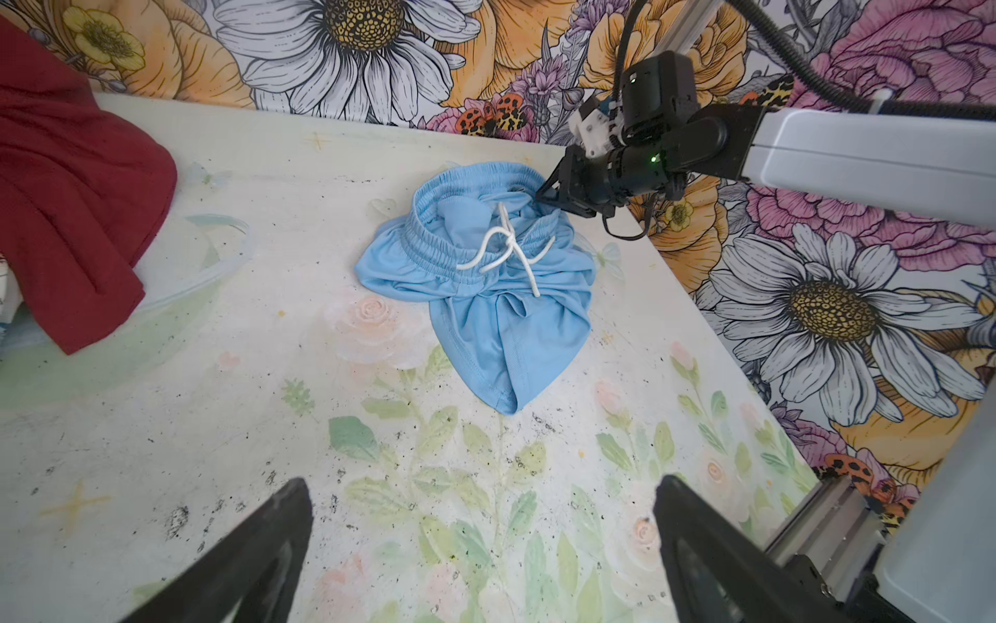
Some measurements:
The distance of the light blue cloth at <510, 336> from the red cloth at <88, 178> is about 42.3 centimetres.
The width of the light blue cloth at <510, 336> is 28.0 centimetres.
